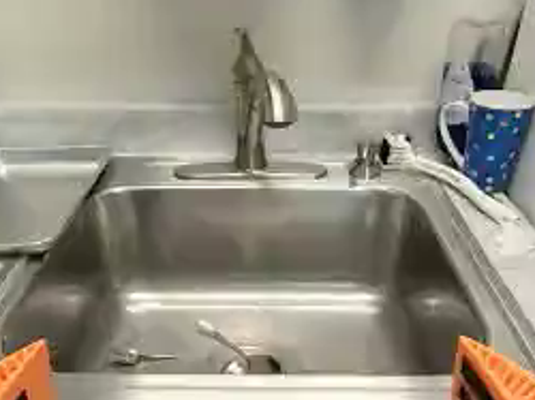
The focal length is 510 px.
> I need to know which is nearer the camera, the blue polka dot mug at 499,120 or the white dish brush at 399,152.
the blue polka dot mug
